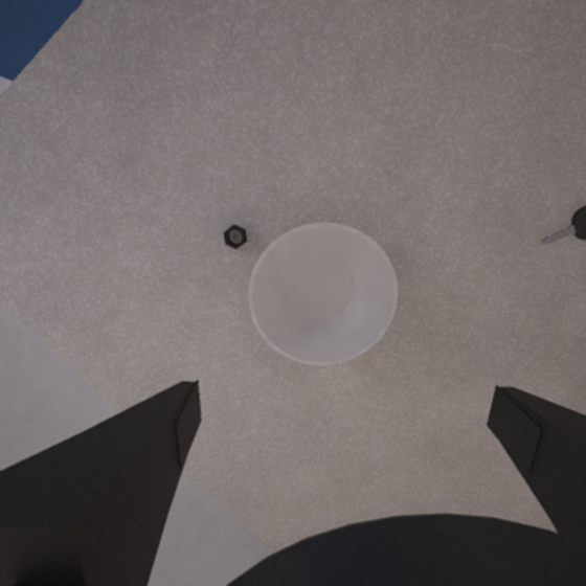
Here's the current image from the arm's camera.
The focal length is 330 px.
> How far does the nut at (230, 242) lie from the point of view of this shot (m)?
The depth is 0.253 m.
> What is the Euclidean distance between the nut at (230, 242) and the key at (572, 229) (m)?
It comes to 0.263 m.
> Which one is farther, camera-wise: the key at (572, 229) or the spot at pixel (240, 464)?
The spot at pixel (240, 464) is further.
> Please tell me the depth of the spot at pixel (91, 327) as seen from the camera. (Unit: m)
Approximately 0.280 m.
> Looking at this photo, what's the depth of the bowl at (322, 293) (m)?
Looks like 0.265 m.
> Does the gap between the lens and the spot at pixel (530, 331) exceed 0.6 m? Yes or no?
No
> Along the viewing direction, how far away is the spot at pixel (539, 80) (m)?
0.224 m or so.
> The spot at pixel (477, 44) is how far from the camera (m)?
About 0.219 m from the camera.
